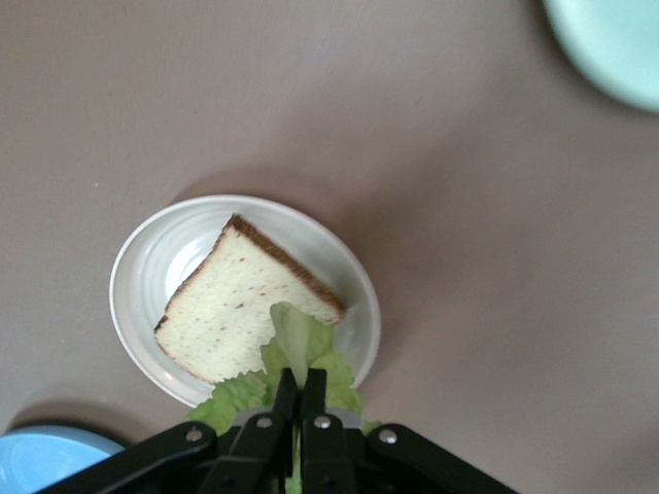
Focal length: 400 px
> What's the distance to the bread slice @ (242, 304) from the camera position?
29.6 cm
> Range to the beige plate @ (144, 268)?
29.3 cm
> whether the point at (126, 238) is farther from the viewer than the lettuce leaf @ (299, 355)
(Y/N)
Y
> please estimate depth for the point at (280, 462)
11.5 cm
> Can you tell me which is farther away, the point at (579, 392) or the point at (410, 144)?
the point at (579, 392)
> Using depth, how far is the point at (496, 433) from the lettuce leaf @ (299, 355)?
28.9 cm
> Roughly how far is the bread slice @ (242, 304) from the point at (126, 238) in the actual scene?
10.2 cm
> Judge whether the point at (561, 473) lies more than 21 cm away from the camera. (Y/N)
Y
